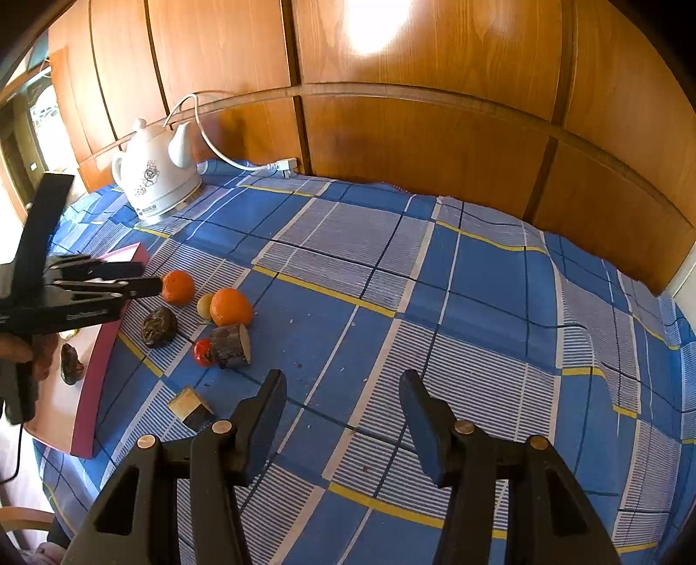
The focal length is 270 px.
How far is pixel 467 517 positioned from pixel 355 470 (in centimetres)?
14.1

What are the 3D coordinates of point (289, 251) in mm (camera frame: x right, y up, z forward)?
(-61, 61, 303)

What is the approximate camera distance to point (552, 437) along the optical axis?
15.4cm

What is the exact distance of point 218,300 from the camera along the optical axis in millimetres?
220

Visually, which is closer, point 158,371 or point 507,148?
point 158,371

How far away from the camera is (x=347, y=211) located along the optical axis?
1.135 ft

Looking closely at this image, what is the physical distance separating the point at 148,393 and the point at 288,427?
14.5 centimetres

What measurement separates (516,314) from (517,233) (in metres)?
0.138

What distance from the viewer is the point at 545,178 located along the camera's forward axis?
27.0 centimetres

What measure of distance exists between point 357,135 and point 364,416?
38.4cm

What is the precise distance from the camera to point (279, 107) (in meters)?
0.355

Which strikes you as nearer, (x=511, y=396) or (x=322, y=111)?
(x=511, y=396)

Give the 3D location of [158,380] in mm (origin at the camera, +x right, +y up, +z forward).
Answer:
(-177, -74, 205)

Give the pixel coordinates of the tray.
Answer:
(94, 387)

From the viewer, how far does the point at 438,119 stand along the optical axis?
0.287 m

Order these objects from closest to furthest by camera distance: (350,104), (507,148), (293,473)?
(293,473)
(507,148)
(350,104)

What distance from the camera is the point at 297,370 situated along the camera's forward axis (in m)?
0.215

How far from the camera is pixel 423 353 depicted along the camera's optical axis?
21.7 centimetres
